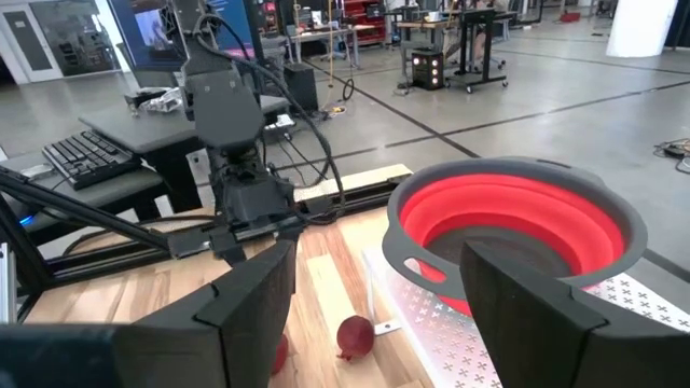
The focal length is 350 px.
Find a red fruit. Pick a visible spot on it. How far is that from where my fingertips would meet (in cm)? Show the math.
Where the fingertips would meet: pixel (378, 253), depth ≈ 10.9 cm
Red fruit: pixel (356, 330), depth ≈ 42.6 cm
Forward = object depth - fingertip depth = 42.6 - 10.9 = 31.7 cm
Right of the fingertips ≈ 0.3 cm
Down from the fingertips ≈ 14.8 cm
Total distance = √(forward² + right² + down²) = √(31.7² + 0.3² + 14.8²) = 35.0 cm
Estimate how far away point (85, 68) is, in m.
5.310
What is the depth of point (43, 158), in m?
1.006
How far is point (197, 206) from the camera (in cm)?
94.9
